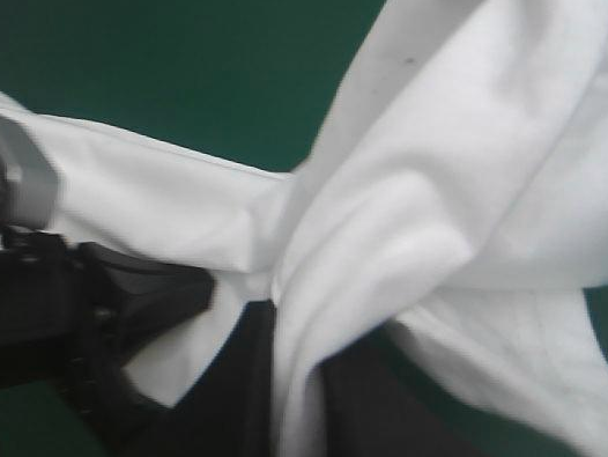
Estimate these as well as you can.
Checking the point at [415, 440] against the point at [268, 319], the farther from the camera turns out to be the point at [268, 319].
The camera depth at the point at [101, 74] is 0.41 m.
From the camera's viewpoint, the closer of the point at [368, 384] and the point at [68, 66] is the point at [368, 384].
The range from the camera to the point at [221, 390] is 0.09 m.
Along the camera's viewing axis, the point at [334, 330] is 0.10 m out.
The segment joining the point at [68, 66] and the point at [221, 390] has a length of 0.40 m.
